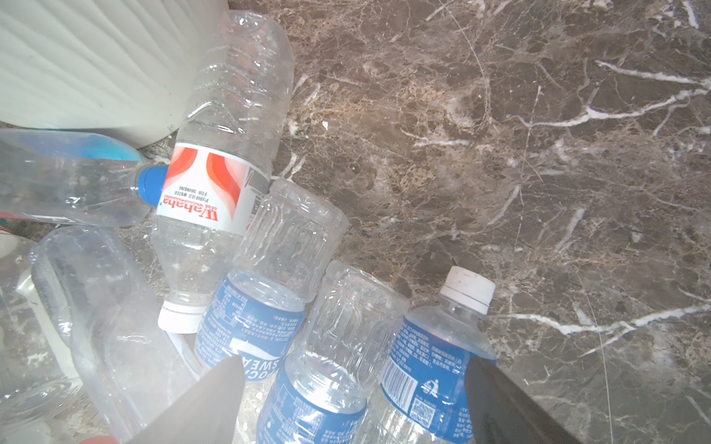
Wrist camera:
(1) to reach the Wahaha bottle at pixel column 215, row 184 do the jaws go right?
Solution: Nope.
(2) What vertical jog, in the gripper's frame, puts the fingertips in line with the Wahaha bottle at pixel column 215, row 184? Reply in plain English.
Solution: The up/down offset of the Wahaha bottle at pixel column 215, row 184 from the tool axis, in the end effector's frame, is 3.7 cm up.
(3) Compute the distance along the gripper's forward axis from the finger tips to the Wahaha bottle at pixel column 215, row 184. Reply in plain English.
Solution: The approach-axis offset between the TCP and the Wahaha bottle at pixel column 215, row 184 is 10.3 cm.
